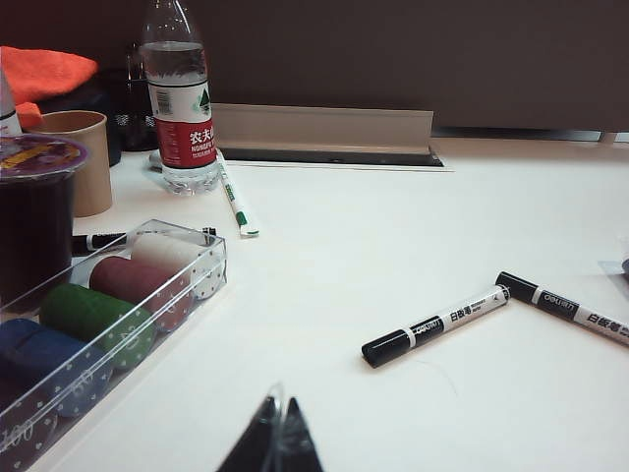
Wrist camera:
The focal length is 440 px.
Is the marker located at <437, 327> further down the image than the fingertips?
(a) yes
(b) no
(b)
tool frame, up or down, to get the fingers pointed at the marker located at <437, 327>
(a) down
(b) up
(a)
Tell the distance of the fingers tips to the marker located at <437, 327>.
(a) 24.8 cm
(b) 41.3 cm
(a)
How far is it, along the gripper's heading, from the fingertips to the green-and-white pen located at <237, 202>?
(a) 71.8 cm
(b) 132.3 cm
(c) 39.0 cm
(c)
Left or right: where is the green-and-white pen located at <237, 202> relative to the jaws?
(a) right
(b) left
(b)
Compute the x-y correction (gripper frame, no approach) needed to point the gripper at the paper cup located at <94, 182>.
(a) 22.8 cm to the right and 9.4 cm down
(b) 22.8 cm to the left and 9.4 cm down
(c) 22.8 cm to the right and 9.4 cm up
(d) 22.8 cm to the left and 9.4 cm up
(b)
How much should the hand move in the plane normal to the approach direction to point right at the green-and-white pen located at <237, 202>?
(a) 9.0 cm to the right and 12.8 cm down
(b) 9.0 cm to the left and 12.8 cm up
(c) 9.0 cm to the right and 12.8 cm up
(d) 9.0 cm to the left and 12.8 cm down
(d)
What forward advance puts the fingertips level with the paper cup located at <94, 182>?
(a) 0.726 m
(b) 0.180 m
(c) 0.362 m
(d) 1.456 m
(c)
